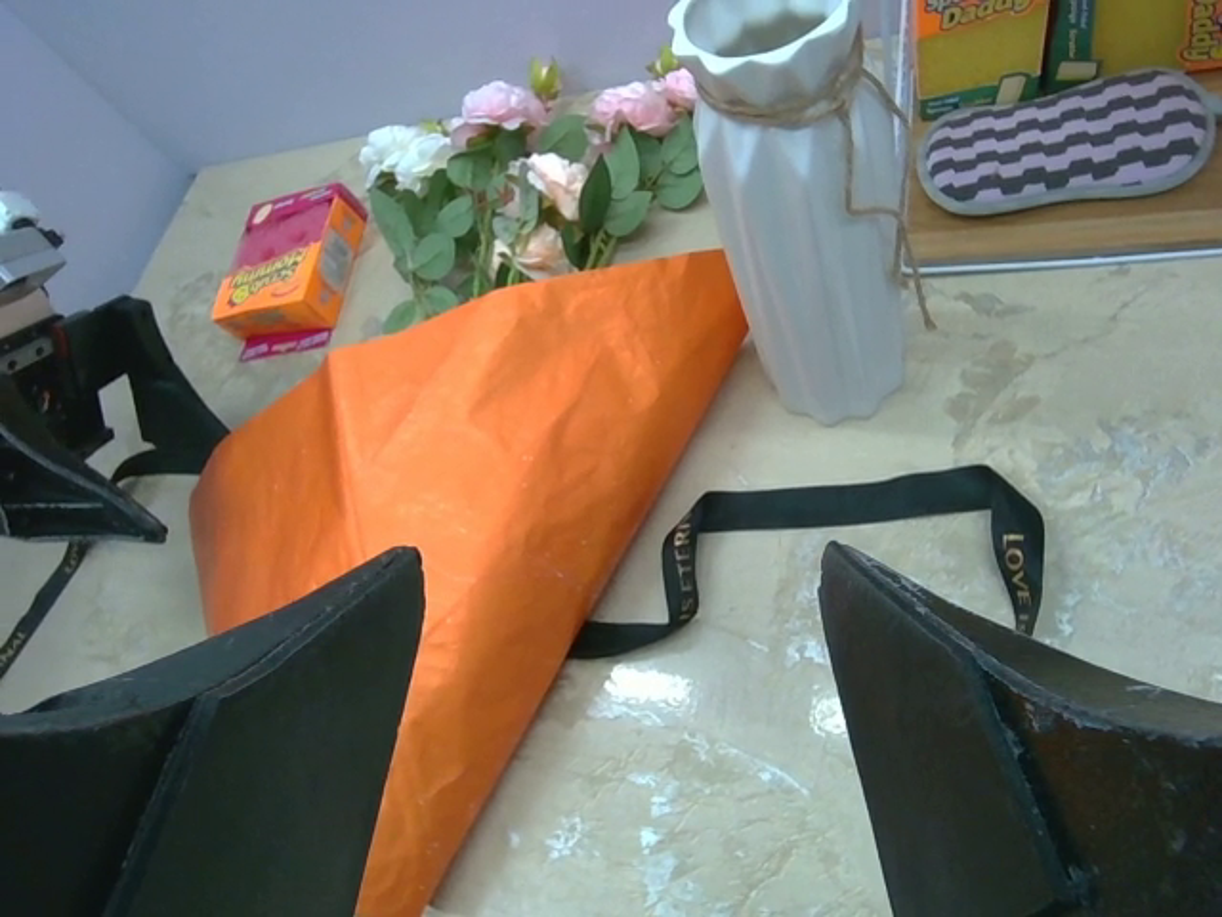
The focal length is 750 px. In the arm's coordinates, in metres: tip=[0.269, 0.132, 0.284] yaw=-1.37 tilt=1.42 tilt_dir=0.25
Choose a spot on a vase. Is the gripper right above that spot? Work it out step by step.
Vase: at (812, 262)
Spot straight below the gripper: (819, 768)
Offset right in the picture ≈ 0.042 m
Offset up in the picture ≈ 0.178 m
Picture right, in the arm's axes = (cos(yaw), sin(yaw)) = (cos(-1.37), sin(-1.37)) = (0.199, -0.980)
Picture up, in the arm's axes = (-sin(yaw), cos(yaw)) = (0.980, 0.199)
Move = offset right · picture right + offset up · picture up = 0.042 · (0.199, -0.980) + 0.178 · (0.980, 0.199) = (0.183, -0.006) m
Goal = tip + move = (0.269, 0.132) + (0.183, -0.006) = (0.452, 0.126) m
Length of the move = √(0.183² + (-0.006)²) = 0.183 m
Lined up (within 0.02 m)? 0.183 ≥ 0.02, so no
